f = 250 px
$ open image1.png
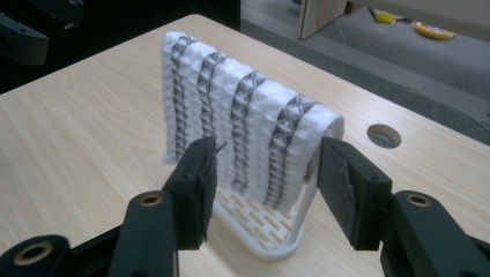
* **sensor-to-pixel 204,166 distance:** 81 millimeters
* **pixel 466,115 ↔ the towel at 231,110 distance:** 1583 millimeters
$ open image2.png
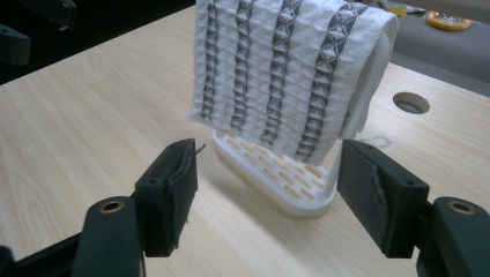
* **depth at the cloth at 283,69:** 177 millimeters
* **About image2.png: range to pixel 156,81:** 435 millimeters
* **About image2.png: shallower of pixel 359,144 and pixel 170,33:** pixel 359,144
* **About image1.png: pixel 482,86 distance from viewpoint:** 1416 millimeters
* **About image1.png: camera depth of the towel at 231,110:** 164 millimeters
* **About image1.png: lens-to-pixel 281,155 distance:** 154 millimeters
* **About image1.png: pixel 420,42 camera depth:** 1716 millimeters
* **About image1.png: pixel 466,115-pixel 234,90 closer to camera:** pixel 234,90
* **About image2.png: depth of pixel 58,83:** 443 millimeters
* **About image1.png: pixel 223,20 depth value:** 1506 millimeters
